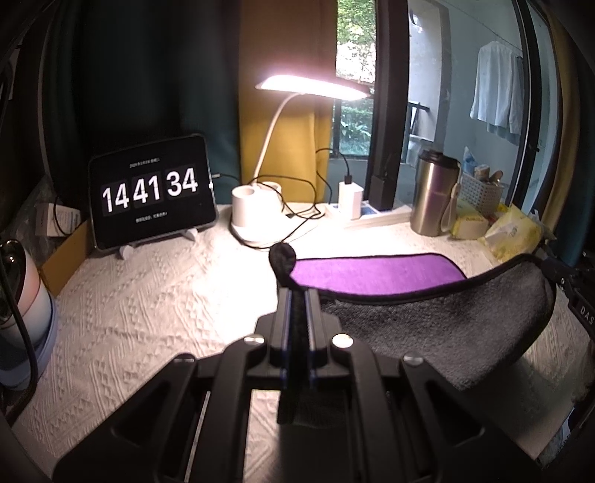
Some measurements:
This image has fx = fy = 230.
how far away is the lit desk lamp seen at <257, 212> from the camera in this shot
around 38.4 cm
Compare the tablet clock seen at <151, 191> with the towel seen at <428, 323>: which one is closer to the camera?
the towel
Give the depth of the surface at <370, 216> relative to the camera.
around 41.9 cm
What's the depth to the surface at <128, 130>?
around 31.5 cm
